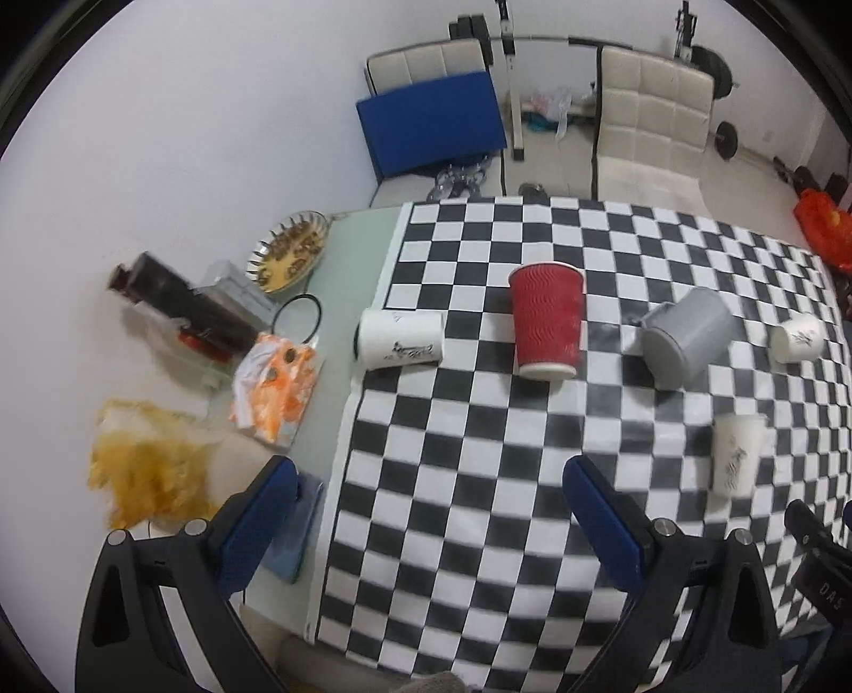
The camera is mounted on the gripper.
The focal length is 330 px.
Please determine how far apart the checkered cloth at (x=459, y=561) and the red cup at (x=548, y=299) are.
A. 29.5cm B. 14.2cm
A
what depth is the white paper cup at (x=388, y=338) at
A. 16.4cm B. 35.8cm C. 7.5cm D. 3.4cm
B
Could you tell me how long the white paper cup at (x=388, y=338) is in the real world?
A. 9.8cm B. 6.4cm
A
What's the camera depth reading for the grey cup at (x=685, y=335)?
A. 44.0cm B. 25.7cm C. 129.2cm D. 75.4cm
B
